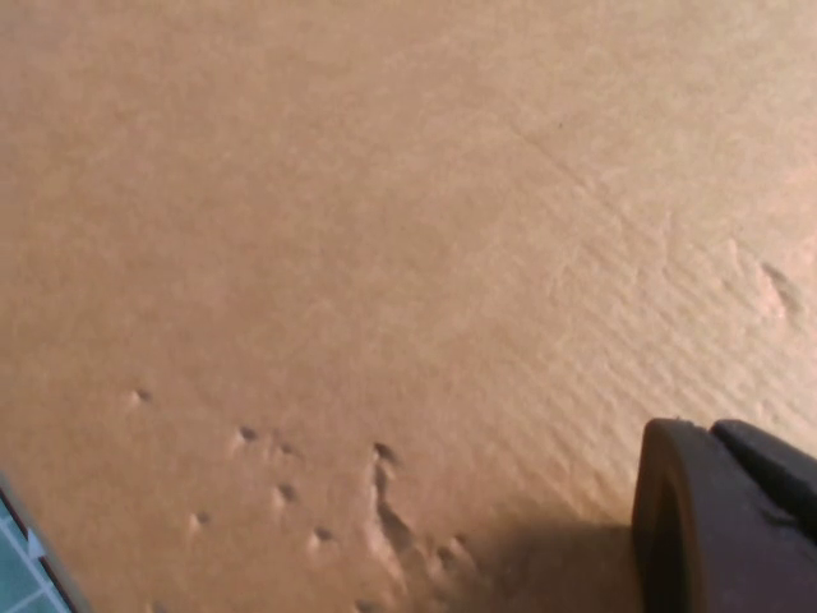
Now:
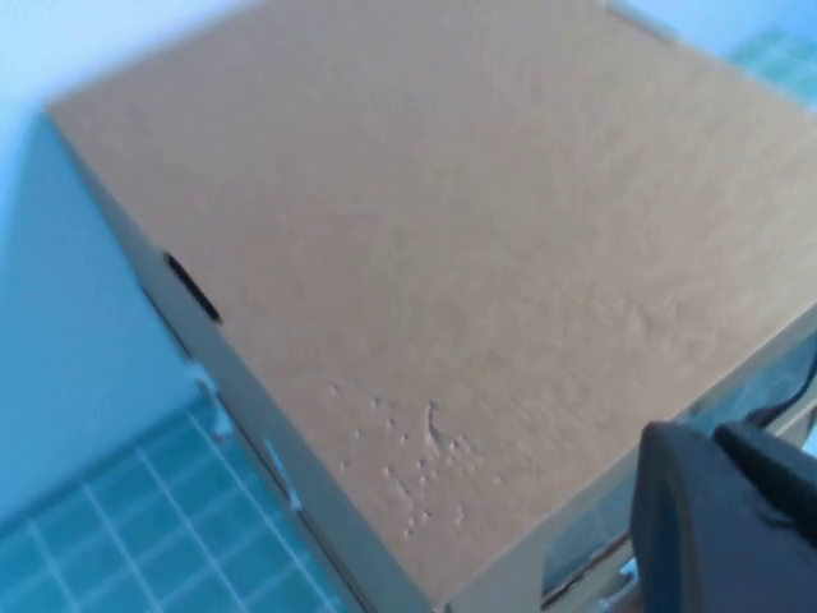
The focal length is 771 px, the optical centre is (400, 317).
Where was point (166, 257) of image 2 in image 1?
out of view
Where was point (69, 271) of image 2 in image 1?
out of view
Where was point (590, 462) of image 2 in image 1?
hidden
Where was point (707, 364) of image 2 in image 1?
out of view
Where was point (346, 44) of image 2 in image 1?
out of view
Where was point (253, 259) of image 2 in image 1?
out of view
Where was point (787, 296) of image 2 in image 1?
out of view
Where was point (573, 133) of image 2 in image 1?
out of view
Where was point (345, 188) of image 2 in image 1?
out of view
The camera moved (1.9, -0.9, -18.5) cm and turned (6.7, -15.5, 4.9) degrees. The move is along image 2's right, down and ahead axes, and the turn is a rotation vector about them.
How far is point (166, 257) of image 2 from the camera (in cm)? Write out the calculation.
Match in image 1: out of view, so can't triangulate
Depth ≈ 38.3 cm
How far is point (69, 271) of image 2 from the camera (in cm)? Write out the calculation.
Match in image 1: out of view, so can't triangulate
Depth ≈ 52.1 cm
